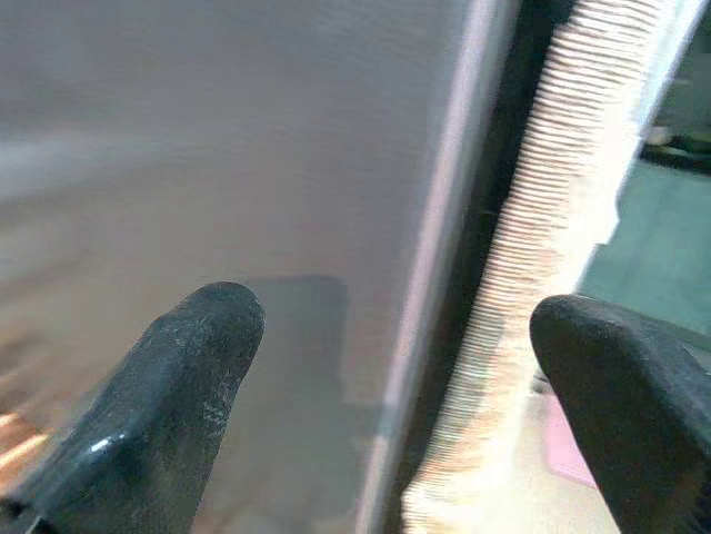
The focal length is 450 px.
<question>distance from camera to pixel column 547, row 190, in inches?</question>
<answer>approx. 5.2 in</answer>
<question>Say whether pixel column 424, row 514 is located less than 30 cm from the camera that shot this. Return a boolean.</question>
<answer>true</answer>
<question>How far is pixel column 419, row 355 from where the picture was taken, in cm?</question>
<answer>approx. 16.7 cm</answer>
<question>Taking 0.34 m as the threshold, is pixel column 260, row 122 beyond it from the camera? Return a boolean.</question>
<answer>false</answer>
